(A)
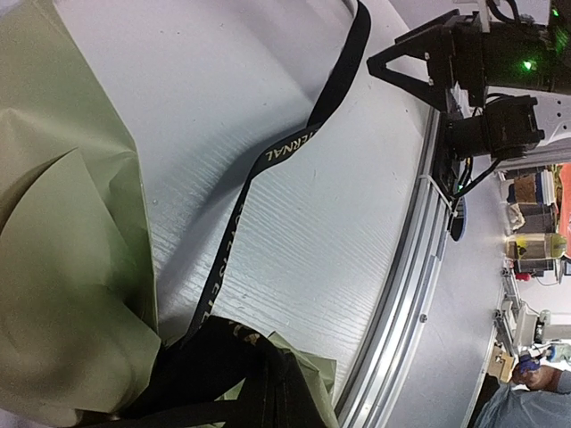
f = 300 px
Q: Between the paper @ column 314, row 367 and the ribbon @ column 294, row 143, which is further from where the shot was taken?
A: ribbon
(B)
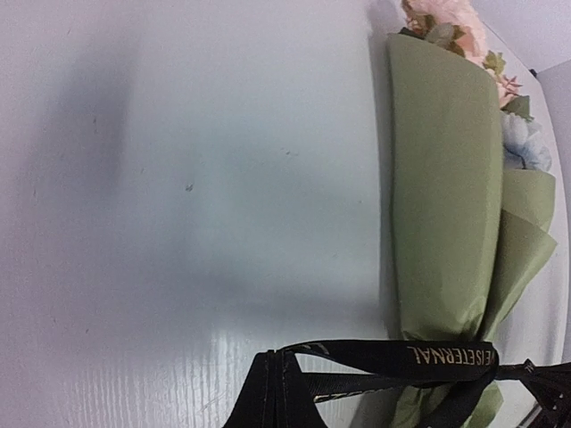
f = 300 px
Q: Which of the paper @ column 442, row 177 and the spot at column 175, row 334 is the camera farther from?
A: paper @ column 442, row 177
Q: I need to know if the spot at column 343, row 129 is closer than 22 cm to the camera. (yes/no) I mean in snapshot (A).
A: No
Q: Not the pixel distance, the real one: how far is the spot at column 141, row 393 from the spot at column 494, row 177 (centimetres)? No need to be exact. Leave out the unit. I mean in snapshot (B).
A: 23
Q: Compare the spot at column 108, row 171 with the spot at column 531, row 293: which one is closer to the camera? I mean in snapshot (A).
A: spot at column 108, row 171
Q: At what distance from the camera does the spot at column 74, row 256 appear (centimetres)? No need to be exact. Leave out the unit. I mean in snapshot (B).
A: 12
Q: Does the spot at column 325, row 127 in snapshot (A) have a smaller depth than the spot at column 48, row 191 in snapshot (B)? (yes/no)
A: No
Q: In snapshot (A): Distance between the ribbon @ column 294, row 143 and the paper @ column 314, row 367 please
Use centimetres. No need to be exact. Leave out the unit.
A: 17
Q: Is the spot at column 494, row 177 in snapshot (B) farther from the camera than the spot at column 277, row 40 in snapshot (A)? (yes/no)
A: No
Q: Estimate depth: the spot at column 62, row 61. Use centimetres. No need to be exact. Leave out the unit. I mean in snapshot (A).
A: 9
